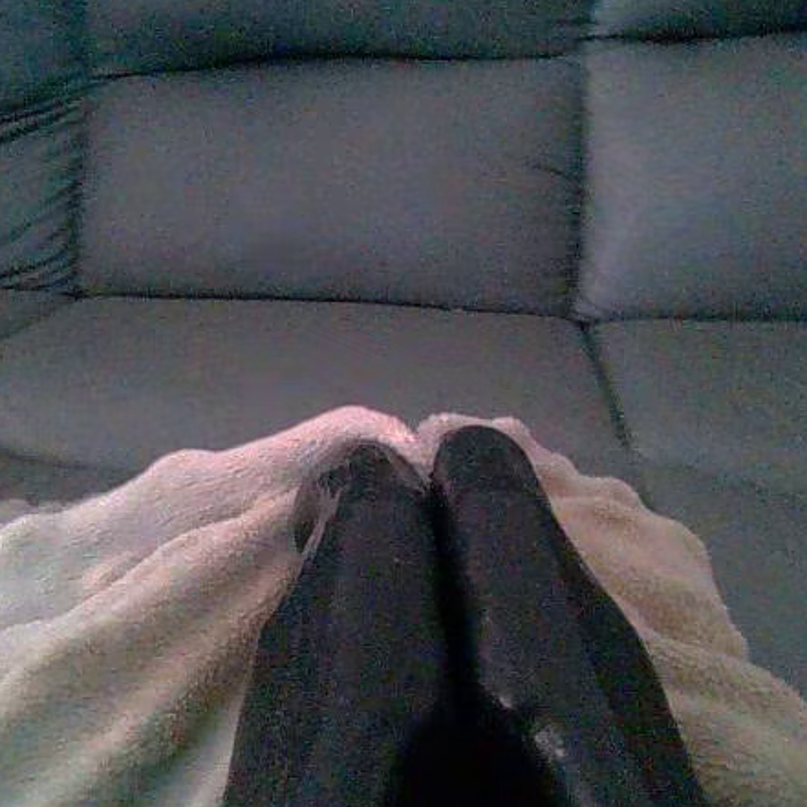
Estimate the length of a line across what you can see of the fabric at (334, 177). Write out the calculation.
True size ≈ 53.6 cm
Endpoints: (88, 169), (577, 186)
Size in pixels = √((577 - 88)² + (186 - 169)²) = 489 px
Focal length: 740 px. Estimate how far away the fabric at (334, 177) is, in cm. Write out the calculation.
Distance = focal length · true size / size in pixels = 740 · 53.6 / 489 = 81.1 cm
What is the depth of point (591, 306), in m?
0.743
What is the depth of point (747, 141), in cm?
69.7
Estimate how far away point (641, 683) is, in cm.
6.1
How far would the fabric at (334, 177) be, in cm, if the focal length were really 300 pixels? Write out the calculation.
Distance = focal length · true size / size in pixels = 300 · 53.6 / 489 = 32.9 cm
